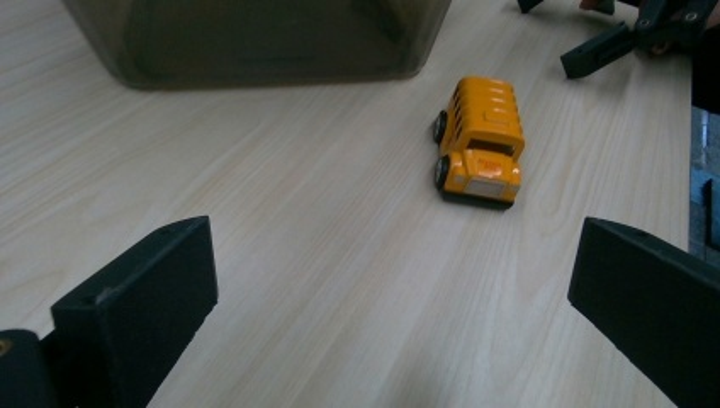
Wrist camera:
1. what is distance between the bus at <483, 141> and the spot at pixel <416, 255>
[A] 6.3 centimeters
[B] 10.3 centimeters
[A]
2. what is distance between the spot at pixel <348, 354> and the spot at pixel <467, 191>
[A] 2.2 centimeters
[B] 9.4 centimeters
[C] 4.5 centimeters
[B]
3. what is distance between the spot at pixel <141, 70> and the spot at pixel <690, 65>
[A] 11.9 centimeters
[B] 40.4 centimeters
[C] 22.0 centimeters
[B]
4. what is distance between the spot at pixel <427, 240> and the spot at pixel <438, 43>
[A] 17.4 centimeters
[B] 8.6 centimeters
[A]
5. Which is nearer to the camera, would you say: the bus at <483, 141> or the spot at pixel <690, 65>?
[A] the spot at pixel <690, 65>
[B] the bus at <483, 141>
[B]
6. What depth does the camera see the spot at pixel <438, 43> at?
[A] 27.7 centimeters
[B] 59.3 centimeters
[A]
